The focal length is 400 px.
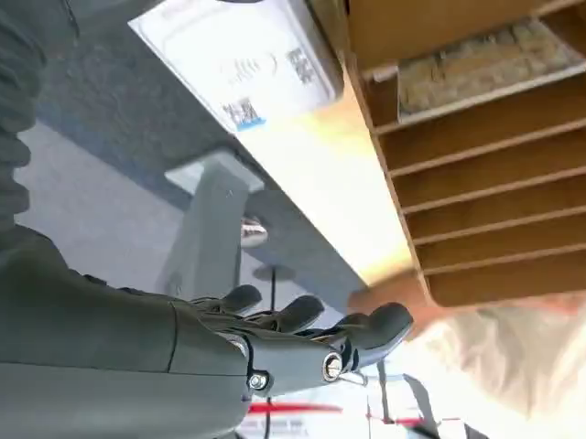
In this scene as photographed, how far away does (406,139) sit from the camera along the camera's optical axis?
213 mm

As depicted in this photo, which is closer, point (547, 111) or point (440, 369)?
point (547, 111)

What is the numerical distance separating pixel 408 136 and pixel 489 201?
6.2 centimetres

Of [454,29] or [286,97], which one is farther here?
[286,97]

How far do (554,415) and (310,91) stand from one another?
2.205 ft

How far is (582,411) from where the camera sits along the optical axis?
2.023ft

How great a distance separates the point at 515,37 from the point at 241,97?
151 mm

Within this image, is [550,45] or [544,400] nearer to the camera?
[550,45]

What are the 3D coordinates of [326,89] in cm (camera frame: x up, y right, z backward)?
(7.9, 2.0, -23.9)

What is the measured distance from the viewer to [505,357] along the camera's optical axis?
641 millimetres

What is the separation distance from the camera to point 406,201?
223mm

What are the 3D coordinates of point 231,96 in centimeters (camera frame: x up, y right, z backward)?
(7.6, -3.8, -24.4)

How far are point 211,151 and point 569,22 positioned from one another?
4.704ft

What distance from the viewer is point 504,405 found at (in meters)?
0.621

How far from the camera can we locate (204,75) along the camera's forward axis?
0.230 meters

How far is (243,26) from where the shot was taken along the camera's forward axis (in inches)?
7.97

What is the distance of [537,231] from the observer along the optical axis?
22.9 centimetres
